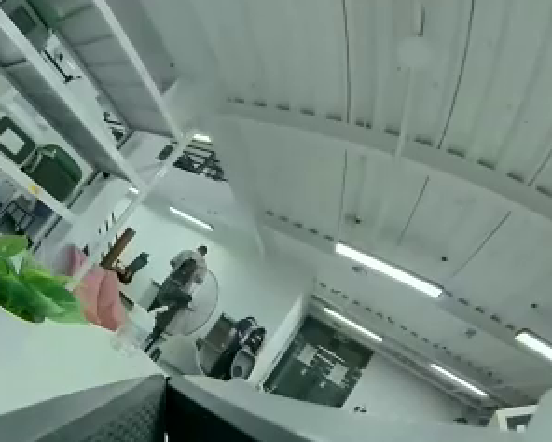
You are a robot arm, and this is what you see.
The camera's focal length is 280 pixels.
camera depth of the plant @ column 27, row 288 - 0.8 feet.
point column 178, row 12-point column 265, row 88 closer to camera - Point column 178, row 12.
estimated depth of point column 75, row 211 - 5.3 feet.
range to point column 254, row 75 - 7.9 feet.
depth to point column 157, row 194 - 18.3 feet.
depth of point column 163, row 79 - 7.7 feet.
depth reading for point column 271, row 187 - 12.6 feet.
